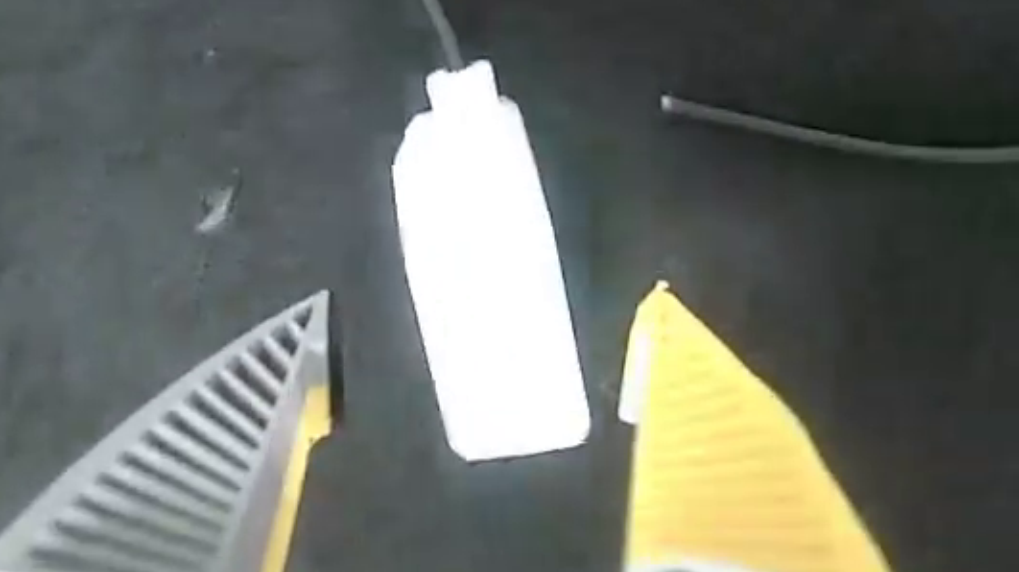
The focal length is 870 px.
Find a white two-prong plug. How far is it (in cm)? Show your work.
Pixel: (492, 285)
Edges: (442, 69), (521, 455)
Span in the image = √((521 - 442)² + (455 - 69)²) = 394 px
True span ≈ 5.6 cm
Distance = focal length · true span / span in the image = 870 · 5.6 / 394 = 12.4 cm
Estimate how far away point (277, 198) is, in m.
0.143
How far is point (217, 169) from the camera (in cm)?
14.1
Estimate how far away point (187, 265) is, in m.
0.148
